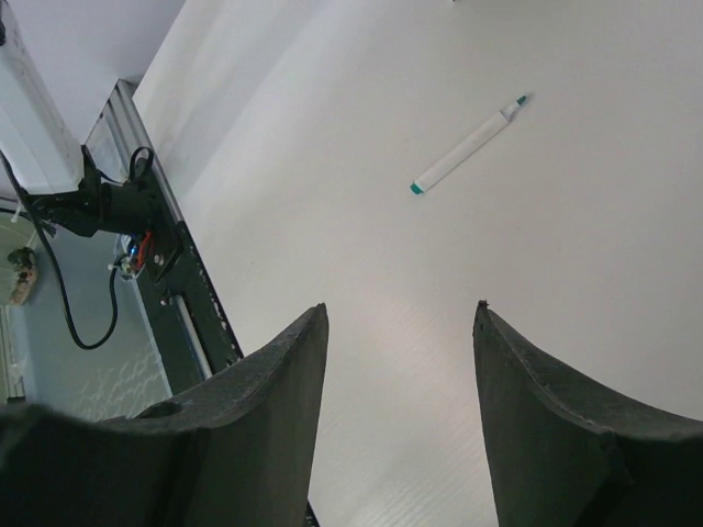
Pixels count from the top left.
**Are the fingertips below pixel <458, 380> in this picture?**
No.

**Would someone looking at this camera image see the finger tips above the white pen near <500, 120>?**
No.

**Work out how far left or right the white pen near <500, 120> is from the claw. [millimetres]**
Best guess: 73 mm right.

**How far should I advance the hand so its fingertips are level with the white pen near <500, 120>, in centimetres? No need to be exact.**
I'd say 23 cm.

